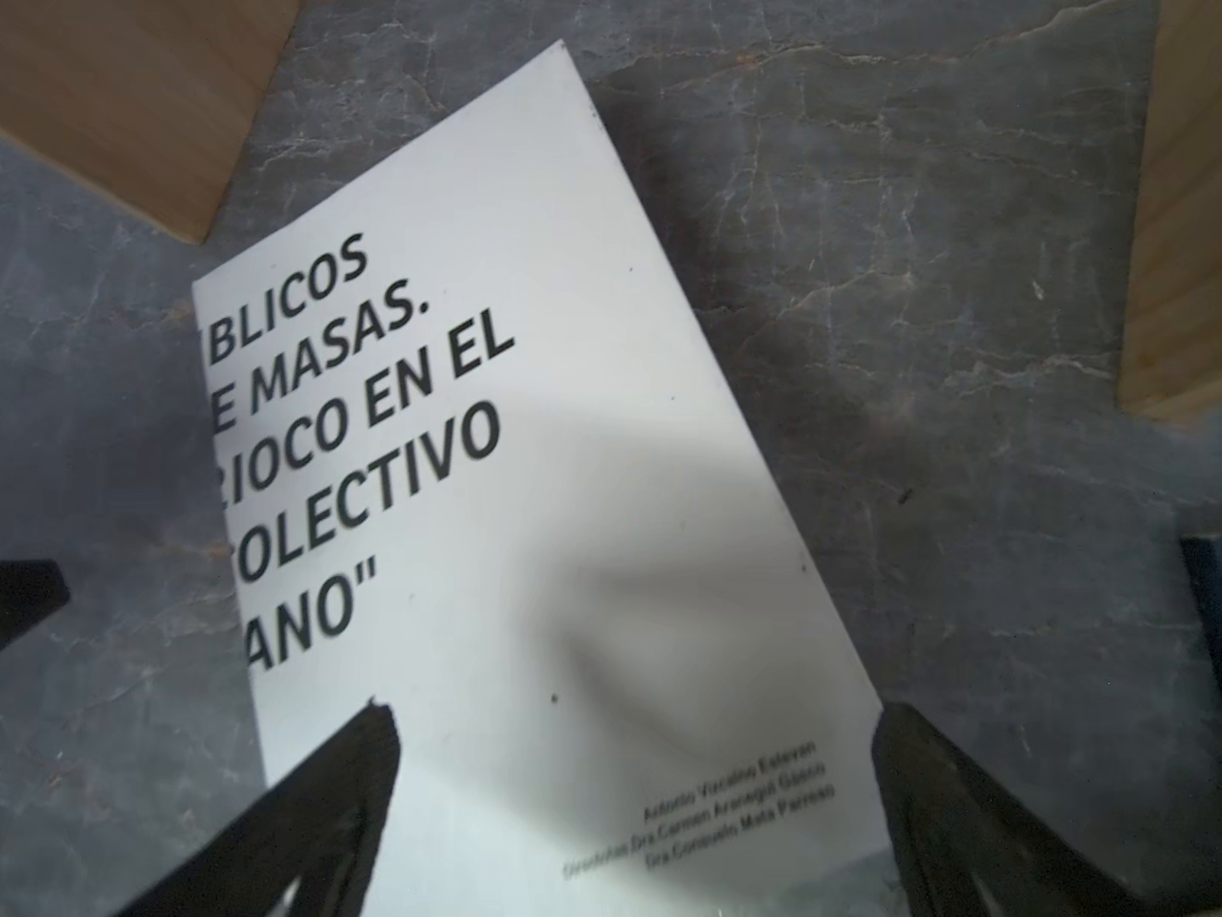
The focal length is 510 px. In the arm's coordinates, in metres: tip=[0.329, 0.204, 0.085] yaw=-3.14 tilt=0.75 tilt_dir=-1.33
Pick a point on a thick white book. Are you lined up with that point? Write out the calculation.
Thick white book: pixel (520, 555)
Where the gripper would land if it went straight down: (652, 704)
Error right in the picture ~ -0.035 m
Error up in the picture ~ 0.032 m
Picture right, in the arm's axes = (cos(yaw), sin(yaw)) = (cos(-3.14), sin(-3.14)) = (-1.000, -0.002)
Picture up, in the arm's axes = (-sin(yaw), cos(yaw)) = (0.002, -1.000)
Move = error right * picture right + error up * picture up = -0.035 * (-1.000, -0.002) + 0.032 * (0.002, -1.000) = (0.035, -0.032) m
Goal = tip + move = (0.329, 0.204) + (0.035, -0.032) = (0.364, 0.172) m
Length of the move = sqrt(0.035**2 + (-0.032)**2) = 0.047 m
Lined up (within 0.02 m)? 0.047 >= 0.02, so no
